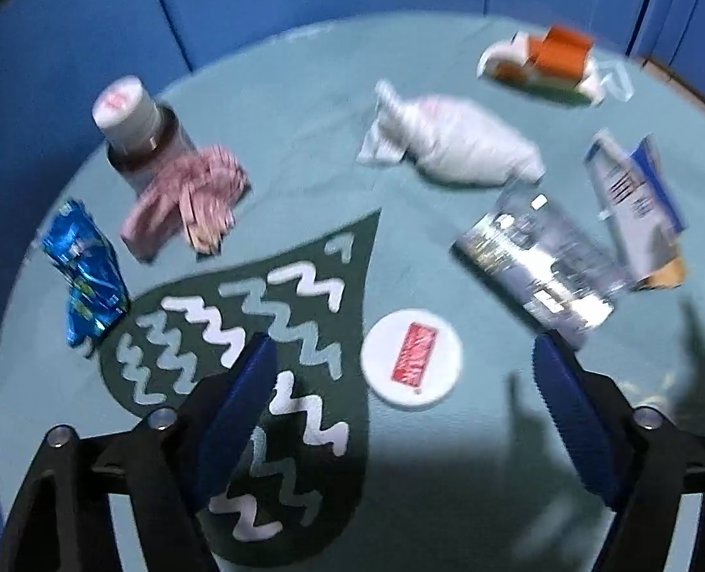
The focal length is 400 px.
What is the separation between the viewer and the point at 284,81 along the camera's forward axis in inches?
9.53

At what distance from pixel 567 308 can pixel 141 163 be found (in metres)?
0.209

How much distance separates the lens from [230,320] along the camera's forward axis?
0.177 meters

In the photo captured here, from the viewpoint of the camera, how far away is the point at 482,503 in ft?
0.432

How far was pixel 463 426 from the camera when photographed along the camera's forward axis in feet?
0.476

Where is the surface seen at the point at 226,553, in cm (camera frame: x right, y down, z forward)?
(-5.7, 11.4, 13.5)

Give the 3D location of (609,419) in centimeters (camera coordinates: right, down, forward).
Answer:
(5.3, 3.0, 6.9)

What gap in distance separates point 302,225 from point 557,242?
0.388 feet

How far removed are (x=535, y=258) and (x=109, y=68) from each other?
31.1 centimetres

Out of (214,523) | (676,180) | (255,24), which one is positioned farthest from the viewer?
(255,24)

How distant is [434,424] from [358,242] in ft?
0.287

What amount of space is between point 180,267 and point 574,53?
253mm

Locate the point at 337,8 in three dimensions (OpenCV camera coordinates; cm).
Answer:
(-2.2, -25.5, 30.7)

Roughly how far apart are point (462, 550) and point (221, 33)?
36.6 cm

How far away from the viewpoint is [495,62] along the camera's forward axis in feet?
0.676

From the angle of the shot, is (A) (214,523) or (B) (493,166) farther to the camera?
(B) (493,166)

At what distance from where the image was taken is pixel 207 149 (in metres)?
0.186

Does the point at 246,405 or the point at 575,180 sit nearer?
the point at 246,405

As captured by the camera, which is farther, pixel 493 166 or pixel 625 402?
pixel 493 166

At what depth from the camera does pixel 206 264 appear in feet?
0.625

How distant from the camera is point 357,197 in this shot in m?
0.193

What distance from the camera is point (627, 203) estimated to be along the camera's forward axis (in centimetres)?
15.3

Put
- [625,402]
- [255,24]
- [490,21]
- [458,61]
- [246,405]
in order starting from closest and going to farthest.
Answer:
[625,402] < [246,405] < [458,61] < [490,21] < [255,24]
